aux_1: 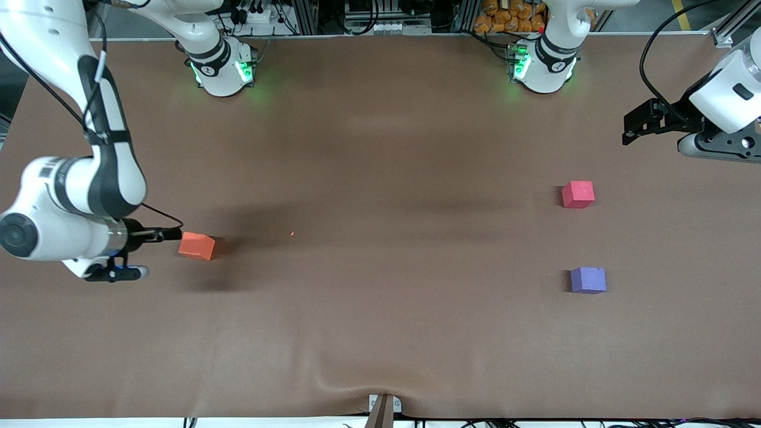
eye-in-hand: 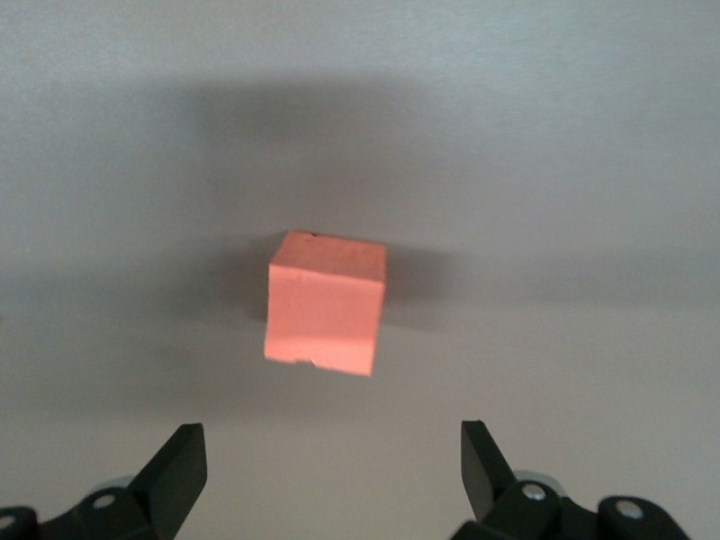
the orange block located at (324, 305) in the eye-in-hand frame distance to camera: 0.24 m
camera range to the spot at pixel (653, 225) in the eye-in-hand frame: 0.27 m
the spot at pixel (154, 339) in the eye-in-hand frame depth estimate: 0.32 m
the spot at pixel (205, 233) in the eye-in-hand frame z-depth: 0.29 m
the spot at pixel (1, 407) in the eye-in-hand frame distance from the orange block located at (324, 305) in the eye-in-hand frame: 0.31 m
